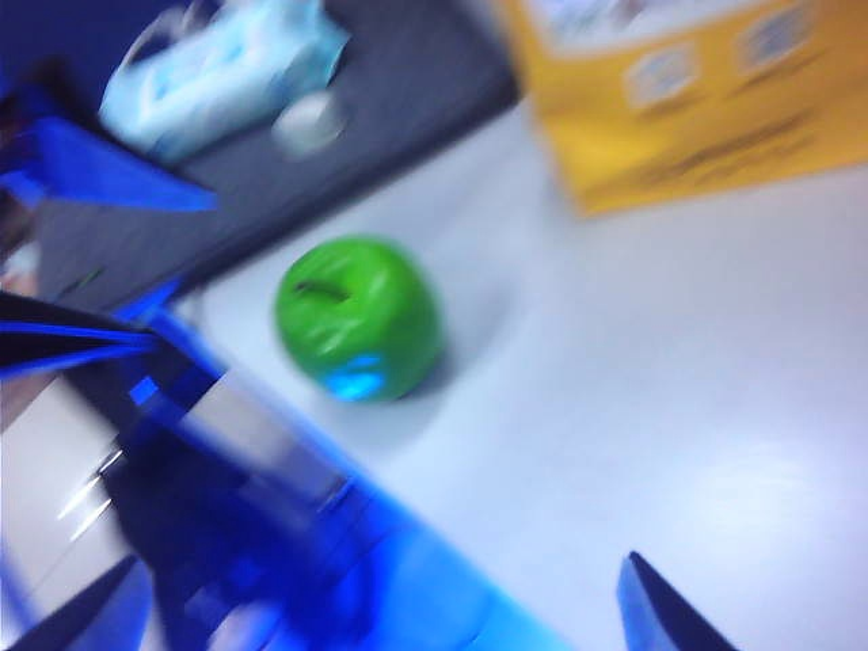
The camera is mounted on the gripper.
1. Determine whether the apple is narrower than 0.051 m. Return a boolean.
false
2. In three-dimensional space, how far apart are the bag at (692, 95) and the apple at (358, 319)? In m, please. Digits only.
0.165
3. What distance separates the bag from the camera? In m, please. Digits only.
0.249
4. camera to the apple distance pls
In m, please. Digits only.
0.270
